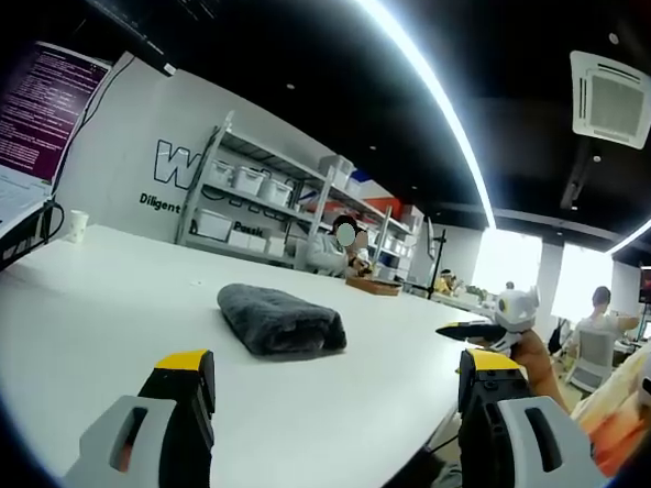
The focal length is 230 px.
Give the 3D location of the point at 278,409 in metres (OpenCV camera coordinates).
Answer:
(-0.051, 0.174, 0.198)

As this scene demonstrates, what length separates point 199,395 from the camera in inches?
2.63

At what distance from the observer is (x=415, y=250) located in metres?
5.425

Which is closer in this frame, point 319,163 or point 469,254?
point 319,163

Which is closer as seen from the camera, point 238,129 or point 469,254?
point 238,129

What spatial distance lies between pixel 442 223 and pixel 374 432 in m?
6.357

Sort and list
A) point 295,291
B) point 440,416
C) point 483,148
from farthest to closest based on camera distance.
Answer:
point 483,148 > point 295,291 > point 440,416

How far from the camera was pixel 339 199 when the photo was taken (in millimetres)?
3627

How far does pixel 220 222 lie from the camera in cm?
232.4

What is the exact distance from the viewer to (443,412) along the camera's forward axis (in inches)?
9.13

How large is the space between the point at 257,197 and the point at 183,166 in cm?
102.2

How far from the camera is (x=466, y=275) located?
5.026 m

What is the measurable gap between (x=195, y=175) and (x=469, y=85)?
318.5cm

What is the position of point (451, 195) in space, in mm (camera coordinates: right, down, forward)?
(2738, -1091, 4493)

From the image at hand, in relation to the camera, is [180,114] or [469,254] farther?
[469,254]

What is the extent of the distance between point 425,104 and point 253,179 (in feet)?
7.050

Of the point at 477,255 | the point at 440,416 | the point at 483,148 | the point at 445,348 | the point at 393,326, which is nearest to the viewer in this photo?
the point at 440,416

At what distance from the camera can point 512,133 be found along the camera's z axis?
6.507ft

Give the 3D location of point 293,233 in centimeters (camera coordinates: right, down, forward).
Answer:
(-48.1, -15.6, 343.5)

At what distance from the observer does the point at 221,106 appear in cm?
234.7

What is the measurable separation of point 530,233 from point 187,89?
720.4 centimetres

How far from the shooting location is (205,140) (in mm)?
2325

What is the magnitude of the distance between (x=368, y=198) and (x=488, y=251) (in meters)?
3.382
